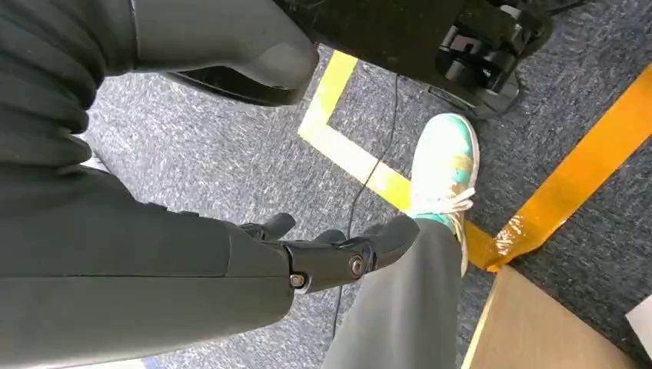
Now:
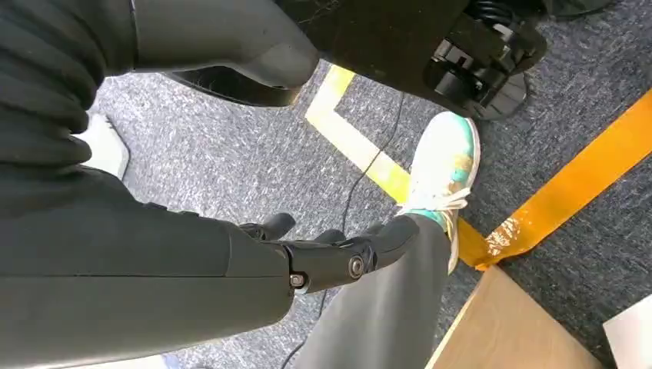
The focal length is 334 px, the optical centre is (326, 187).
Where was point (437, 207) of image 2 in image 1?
[443, 210]
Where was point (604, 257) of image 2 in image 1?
[617, 245]
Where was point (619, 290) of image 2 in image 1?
[637, 278]
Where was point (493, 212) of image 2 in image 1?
[498, 211]
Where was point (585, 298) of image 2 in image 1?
[603, 290]
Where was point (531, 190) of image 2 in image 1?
[535, 184]
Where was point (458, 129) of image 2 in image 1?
[455, 130]
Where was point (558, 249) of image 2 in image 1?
[569, 242]
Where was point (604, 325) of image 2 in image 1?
[627, 316]
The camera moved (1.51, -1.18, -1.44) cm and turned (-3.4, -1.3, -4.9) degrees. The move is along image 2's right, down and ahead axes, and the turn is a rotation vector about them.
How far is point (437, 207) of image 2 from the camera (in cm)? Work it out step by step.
Same point in image 1: (443, 210)
Lens distortion: small
Without the rotation = (443, 210) rotated by (3.4, 1.3, 4.9) degrees = (450, 201)
Parallax in x = 450 - 437 = 13 px
Pixels from centre = 450 - 326 = 124 px
Depth = (focal length · move right - pixels from centre · move ahead) / parallax = (334 · 1.51 - 124 · (-1.44)) / 13 = (504.34 - (-178.56)) / 13 = 682.9 / 13 = 52.5 cm
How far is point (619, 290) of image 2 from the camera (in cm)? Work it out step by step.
Same point in image 1: (637, 278)
Lens distortion: small
Without the rotation = (637, 278) rotated by (3.4, 1.3, 4.9) degrees = (638, 285)
Parallax in x = 638 - 619 = 19 px
Pixels from centre = 638 - 326 = 312 px
Depth = (focal length · move right - pixels from centre · move ahead) / parallax = (334 · 1.51 - 312 · (-1.44)) / 19 = (504.34 - (-449.28)) / 19 = 953.62 / 19 = 50.2 cm
